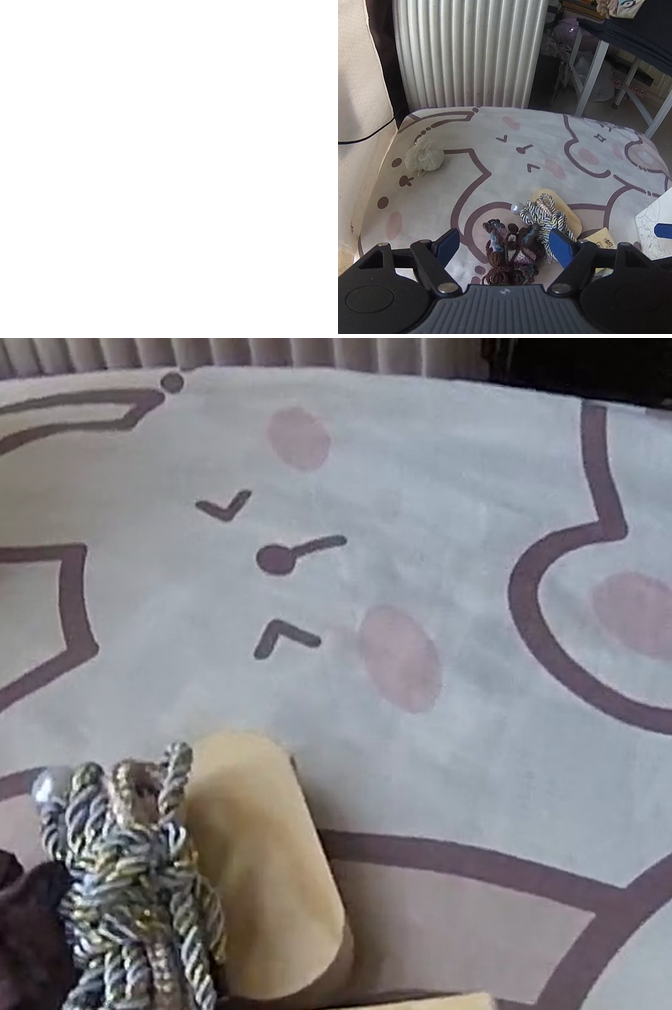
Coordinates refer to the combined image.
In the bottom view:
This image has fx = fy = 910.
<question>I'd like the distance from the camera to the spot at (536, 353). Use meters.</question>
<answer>0.666 m</answer>
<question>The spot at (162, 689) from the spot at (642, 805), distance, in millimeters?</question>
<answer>173 mm</answer>
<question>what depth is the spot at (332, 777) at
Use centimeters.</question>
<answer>29.5 cm</answer>
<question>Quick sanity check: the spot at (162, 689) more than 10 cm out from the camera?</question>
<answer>yes</answer>
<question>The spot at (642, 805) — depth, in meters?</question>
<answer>0.284 m</answer>
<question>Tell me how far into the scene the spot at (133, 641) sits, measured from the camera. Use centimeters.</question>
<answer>34.3 cm</answer>
